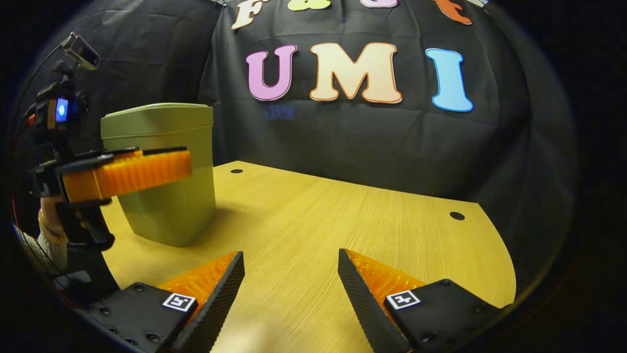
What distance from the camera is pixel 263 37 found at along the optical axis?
0.717 m

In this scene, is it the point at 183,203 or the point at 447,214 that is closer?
the point at 183,203

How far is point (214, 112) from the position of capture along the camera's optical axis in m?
0.960

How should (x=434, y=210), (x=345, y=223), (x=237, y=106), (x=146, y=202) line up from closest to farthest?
(x=146, y=202), (x=345, y=223), (x=434, y=210), (x=237, y=106)

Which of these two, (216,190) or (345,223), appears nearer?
(345,223)

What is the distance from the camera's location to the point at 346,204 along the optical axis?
54.5 cm

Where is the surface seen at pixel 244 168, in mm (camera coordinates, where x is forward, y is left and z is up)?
(844, 305, 44)

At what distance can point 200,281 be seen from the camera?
0.086m

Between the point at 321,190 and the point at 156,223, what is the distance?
49.2 centimetres

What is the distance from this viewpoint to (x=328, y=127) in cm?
73.0

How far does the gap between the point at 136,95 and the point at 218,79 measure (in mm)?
496

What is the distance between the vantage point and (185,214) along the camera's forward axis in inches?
11.29

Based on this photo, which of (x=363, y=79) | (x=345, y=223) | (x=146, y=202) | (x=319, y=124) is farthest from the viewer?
(x=319, y=124)

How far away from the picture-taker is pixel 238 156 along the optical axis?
970 millimetres

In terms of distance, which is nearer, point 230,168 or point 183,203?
point 183,203

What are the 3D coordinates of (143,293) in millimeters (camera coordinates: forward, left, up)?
(48, 78, -64)

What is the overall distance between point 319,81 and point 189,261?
76.7cm

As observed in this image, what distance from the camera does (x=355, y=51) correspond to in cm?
59.7

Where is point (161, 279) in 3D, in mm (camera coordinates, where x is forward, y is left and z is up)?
(199, 236, -188)

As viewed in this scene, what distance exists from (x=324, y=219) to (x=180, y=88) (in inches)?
41.86

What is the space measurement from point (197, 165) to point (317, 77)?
23.84 inches

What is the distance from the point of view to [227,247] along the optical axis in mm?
321

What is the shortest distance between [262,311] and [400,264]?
0.823 feet
